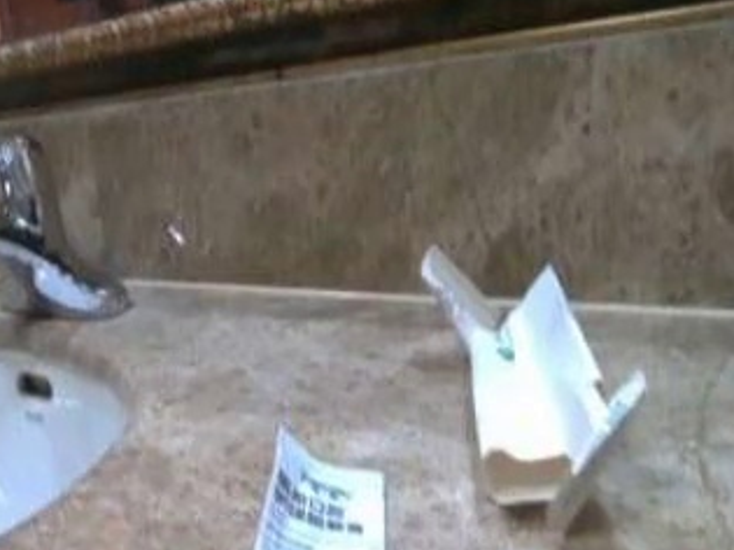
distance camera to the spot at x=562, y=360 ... 349 millimetres
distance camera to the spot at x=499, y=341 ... 389 millimetres
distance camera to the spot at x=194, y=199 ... 626 millimetres
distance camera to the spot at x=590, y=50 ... 477 millimetres
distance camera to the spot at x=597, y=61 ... 477 millimetres
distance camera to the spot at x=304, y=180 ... 578 millimetres
